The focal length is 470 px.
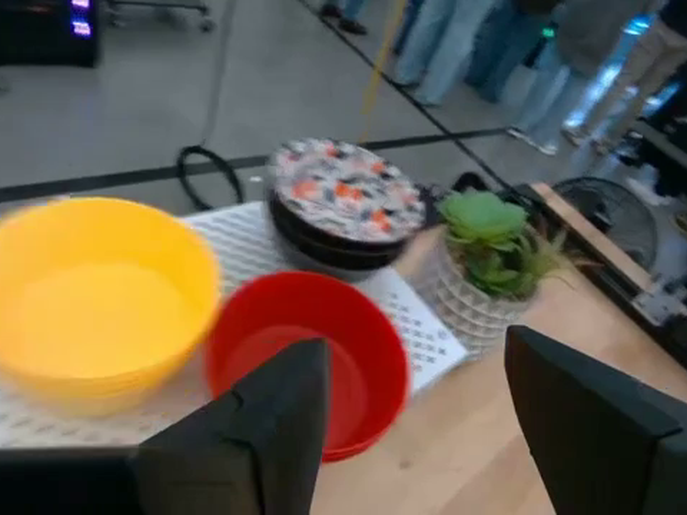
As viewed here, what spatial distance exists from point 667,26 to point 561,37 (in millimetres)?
552

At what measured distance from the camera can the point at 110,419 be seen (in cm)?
25.5

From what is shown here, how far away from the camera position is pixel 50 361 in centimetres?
23.3

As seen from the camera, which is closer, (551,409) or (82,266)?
(551,409)

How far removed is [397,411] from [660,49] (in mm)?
3216

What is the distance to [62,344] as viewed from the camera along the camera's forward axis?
0.789 ft

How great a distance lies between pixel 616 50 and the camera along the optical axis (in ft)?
8.494

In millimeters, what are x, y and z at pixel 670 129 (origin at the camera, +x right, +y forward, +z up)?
(722, 974, 283)

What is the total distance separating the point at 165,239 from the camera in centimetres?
27.8

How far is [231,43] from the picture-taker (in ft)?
8.851

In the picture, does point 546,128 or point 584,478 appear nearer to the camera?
point 584,478

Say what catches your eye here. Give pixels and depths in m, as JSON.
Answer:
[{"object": "shelf", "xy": [236, 236], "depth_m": 0.382}]

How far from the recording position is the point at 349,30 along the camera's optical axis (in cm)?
334.2

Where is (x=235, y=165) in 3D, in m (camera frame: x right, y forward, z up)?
(-0.450, 1.978, 0.387)

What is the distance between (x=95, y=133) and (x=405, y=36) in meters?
2.010

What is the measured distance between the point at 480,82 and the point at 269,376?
11.871ft

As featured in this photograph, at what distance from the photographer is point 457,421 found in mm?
490

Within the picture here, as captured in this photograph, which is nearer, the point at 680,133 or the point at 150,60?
the point at 680,133
